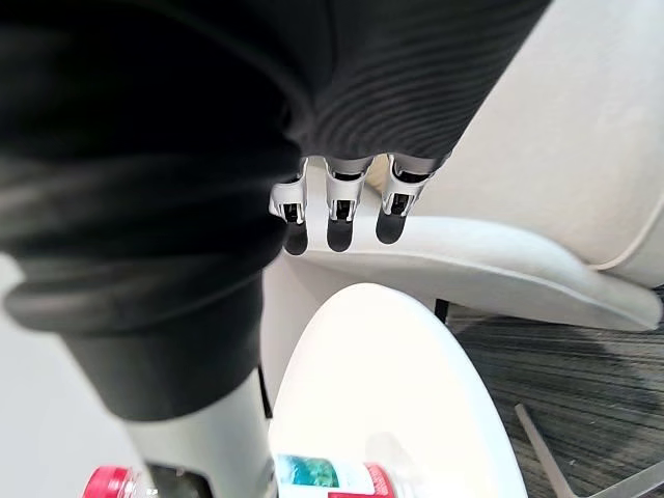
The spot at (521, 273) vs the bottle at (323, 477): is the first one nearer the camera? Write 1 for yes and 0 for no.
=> 0
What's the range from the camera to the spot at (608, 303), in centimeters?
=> 35.8 centimeters
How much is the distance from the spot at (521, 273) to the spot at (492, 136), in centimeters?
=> 23.4 centimeters
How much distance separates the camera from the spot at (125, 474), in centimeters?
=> 20.3 centimeters
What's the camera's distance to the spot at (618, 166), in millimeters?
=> 316 millimeters
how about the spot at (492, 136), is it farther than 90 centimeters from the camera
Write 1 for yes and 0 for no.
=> 0
